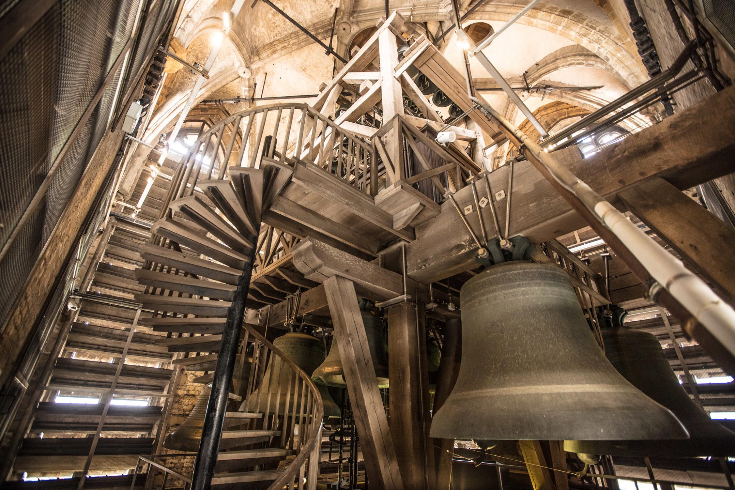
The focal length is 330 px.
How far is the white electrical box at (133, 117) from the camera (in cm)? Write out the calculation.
Edges: (139, 101), (127, 133)
Physical size ≈ 34.8 cm
Apparent size = √((139 − 127)² + (133 − 101)²) = 34 px
Depth = focal length × physical size / apparent size = 330 × 34.8 / 34 = 337.8 cm
